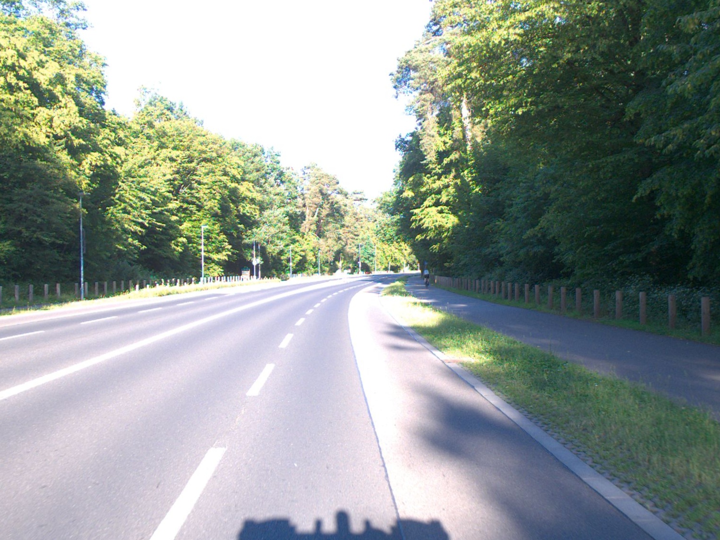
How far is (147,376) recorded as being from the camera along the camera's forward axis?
36.8ft

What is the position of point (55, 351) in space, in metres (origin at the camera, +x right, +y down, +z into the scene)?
(-5.65, 1.45, 14.21)

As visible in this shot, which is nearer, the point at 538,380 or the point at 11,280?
the point at 538,380

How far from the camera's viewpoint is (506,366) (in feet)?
40.4

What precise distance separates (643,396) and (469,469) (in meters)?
3.88

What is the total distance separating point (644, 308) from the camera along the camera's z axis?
71.2ft

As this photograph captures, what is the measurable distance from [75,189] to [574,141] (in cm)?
2471

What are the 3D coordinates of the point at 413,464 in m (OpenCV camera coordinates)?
(0.43, 1.51, 6.26)

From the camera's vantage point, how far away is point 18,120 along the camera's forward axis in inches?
1503

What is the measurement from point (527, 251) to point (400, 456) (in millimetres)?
28038

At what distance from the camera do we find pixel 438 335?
60.5 feet

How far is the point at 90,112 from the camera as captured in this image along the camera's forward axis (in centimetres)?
4336

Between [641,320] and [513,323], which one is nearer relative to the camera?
[641,320]

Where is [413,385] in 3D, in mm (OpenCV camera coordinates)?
(735, 1523, 10630)

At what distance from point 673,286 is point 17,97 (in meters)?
30.7

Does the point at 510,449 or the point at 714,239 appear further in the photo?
the point at 714,239

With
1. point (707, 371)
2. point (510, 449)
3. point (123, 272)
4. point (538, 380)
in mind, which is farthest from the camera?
point (123, 272)

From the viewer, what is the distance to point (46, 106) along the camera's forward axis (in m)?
39.3

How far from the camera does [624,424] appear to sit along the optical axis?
770cm

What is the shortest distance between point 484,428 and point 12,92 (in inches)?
1510

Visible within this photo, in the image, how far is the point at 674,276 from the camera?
23.6 metres

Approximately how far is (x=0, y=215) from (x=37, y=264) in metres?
3.13

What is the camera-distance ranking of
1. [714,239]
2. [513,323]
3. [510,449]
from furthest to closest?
[513,323]
[714,239]
[510,449]
